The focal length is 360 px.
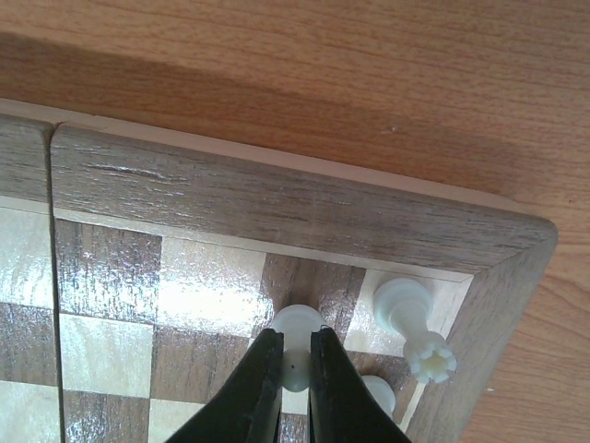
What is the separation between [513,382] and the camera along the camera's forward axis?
159 millimetres

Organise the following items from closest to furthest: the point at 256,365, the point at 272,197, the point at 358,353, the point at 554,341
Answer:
the point at 256,365 < the point at 272,197 < the point at 358,353 < the point at 554,341

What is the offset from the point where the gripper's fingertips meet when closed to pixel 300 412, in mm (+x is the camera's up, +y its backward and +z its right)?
(-34, -31, 1)

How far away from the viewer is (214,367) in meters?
0.12

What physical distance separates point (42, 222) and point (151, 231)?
0.03 meters

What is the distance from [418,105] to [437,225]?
4.0cm

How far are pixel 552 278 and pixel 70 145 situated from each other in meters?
0.17

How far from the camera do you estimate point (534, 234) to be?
10.4 cm

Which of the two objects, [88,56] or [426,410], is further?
[426,410]

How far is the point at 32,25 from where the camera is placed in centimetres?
10.2

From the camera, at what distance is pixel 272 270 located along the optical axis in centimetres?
10.5

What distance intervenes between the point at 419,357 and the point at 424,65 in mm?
84

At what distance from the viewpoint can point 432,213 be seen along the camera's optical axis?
0.10m

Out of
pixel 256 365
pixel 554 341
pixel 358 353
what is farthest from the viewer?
pixel 554 341

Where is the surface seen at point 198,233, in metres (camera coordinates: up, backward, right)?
(-0.003, -0.100, -0.027)

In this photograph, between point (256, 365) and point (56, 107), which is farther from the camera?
point (56, 107)

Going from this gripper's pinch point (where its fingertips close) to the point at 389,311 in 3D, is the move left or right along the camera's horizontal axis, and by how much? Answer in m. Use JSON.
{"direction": "right", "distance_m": 0.026}

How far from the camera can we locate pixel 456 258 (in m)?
0.11

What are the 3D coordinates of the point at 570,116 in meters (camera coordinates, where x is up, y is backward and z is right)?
(0.034, -0.117, 0.090)

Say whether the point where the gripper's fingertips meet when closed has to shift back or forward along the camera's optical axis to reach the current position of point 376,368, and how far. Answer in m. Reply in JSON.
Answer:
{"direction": "forward", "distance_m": 0.025}

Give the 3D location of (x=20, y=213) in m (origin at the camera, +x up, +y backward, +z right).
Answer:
(0.002, -0.096, -0.074)

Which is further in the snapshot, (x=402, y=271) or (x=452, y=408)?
(x=452, y=408)

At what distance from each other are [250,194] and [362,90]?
0.05 meters

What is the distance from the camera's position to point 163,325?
0.362ft

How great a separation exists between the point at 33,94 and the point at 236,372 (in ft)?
0.34

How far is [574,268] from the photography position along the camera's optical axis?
13.8cm

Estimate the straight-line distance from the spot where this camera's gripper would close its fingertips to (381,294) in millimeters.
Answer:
29
